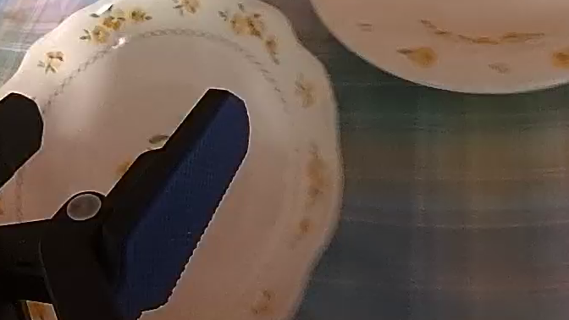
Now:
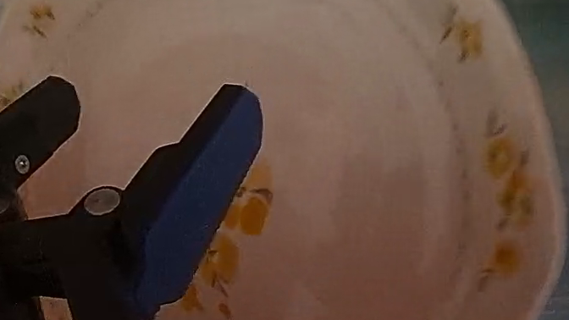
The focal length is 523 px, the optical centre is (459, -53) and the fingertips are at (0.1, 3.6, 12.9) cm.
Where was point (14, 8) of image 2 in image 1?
[33, 53]
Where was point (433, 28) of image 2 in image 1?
[292, 90]
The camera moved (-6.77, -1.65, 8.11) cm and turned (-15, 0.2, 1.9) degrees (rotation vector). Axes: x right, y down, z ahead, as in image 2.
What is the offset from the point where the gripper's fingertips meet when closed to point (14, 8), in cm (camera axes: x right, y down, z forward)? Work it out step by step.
Same point in image 1: (33, 53)
Lens distortion: too large to triangulate
Depth ≈ 14.8 cm
Right of the camera ≈ -17.4 cm
Down from the camera ≈ 2.4 cm
Offset = (right, down, depth) - fingertips = (-17.4, 2.4, 14.8) - (0.1, 3.6, 12.9) = (-17.5, -1.2, 1.9) cm
Between the fingers? no
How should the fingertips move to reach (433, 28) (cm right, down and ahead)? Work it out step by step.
Same point in image 1: (292, 90)
Lens distortion: too large to triangulate
Depth ≈ 15.0 cm
Right of the camera = (x - centre x) · depth / focal length = (433 - 459) · 15.0 / 523 = -0.7 cm
Down from the camera = (y - centre y) · depth / focal length = (28 - (-53)) · 15.0 / 523 = 2.3 cm
Offset = (right, down, depth) - fingertips = (-0.7, 2.3, 15.0) - (0.1, 3.6, 12.9) = (-0.8, -1.3, 2.1) cm
Between the fingers? no
